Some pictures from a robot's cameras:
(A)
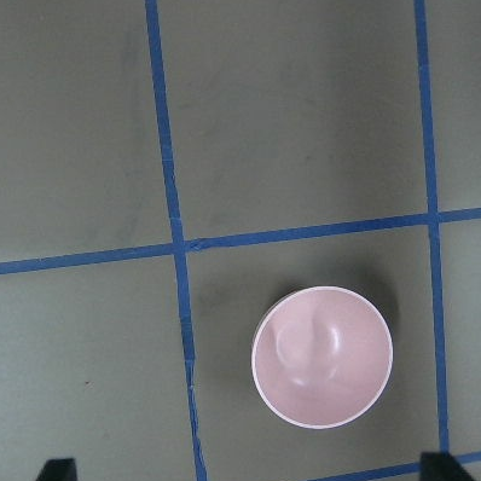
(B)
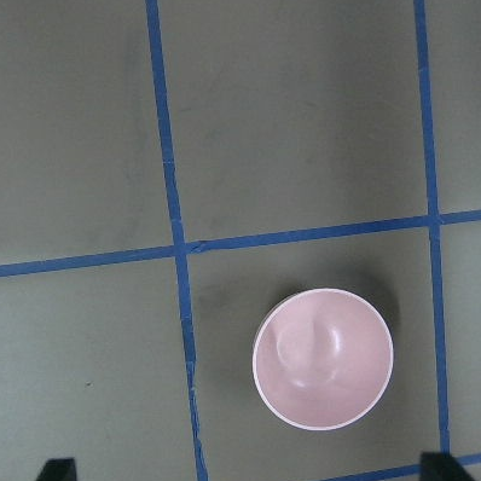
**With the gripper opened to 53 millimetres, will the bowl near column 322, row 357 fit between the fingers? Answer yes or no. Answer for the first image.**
No.

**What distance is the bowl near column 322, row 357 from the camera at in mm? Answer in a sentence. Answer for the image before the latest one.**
From where the picture was taken, the bowl near column 322, row 357 is about 511 millimetres away.

